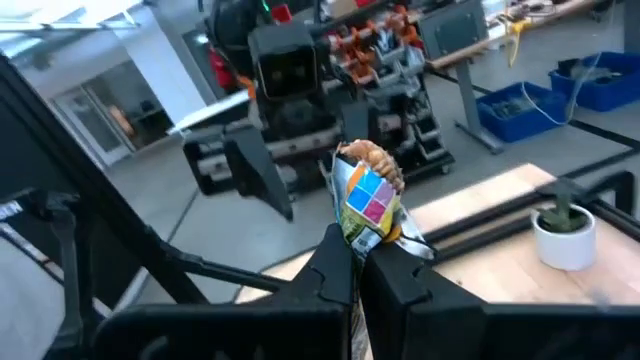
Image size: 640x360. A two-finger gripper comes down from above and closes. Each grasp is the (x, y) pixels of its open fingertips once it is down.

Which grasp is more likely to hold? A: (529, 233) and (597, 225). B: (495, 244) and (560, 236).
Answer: A

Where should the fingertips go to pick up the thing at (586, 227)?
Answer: [[528, 225], [600, 227]]

